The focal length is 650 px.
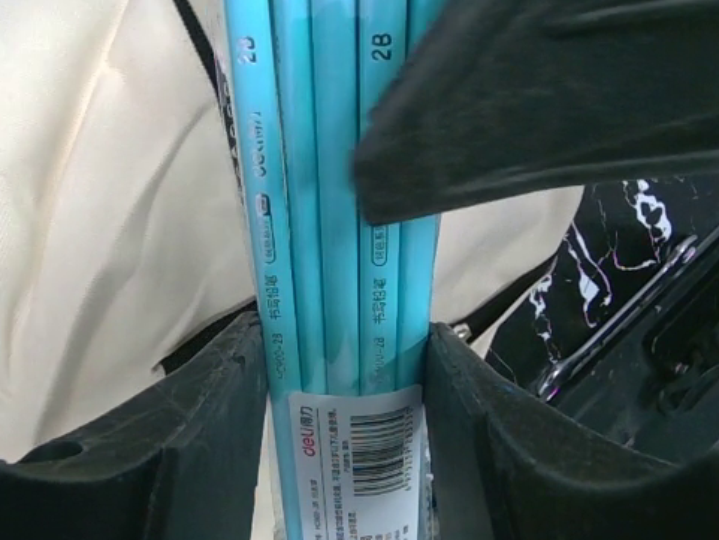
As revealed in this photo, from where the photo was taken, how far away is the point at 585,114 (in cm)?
8.9

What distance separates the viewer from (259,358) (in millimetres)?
123

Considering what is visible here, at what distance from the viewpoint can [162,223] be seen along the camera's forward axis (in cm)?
20.2

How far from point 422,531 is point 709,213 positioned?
412mm

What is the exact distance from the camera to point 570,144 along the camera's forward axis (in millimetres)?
91

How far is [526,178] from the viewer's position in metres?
0.092

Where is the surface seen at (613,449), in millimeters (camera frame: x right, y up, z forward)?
(29, -20, 74)

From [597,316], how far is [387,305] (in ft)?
1.163

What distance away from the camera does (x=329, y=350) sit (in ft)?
0.429

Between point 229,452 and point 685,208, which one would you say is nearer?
point 229,452

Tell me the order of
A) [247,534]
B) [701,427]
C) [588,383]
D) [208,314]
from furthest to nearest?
1. [701,427]
2. [588,383]
3. [208,314]
4. [247,534]

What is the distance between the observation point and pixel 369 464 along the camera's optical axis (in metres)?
0.146

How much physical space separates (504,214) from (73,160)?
21.6cm

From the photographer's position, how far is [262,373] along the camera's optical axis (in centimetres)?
12.5

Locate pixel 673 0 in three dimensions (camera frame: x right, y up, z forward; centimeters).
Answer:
(3.9, 3.3, 7.9)

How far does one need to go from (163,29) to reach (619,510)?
0.198 meters

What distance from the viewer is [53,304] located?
19.4cm

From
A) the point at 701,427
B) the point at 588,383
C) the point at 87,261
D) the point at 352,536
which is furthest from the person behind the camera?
the point at 701,427

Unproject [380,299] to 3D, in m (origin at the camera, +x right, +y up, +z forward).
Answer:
(0.004, -0.006, 0.124)

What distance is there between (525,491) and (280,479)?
0.363ft

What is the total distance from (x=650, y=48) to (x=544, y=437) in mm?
52

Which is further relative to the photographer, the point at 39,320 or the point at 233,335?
the point at 39,320

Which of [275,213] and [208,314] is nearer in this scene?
[275,213]
